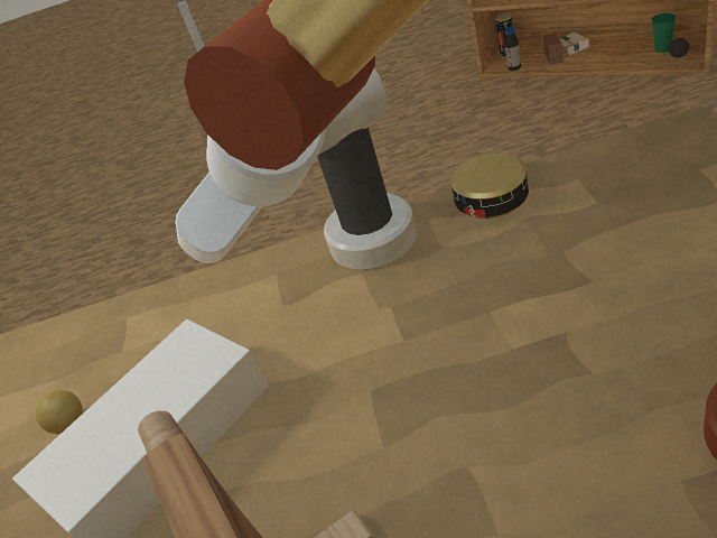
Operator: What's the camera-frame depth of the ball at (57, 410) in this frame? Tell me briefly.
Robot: Roughly 0.675 m.
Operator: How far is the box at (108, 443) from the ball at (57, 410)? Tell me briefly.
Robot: My estimate is 0.106 m.
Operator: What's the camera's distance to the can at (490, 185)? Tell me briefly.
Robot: Somewhere near 0.769 m.
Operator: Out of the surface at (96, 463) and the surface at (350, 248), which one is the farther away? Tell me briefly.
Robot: the surface at (350, 248)
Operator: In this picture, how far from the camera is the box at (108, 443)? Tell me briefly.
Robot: 0.601 m from the camera.
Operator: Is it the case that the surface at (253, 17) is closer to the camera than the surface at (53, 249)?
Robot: Yep.
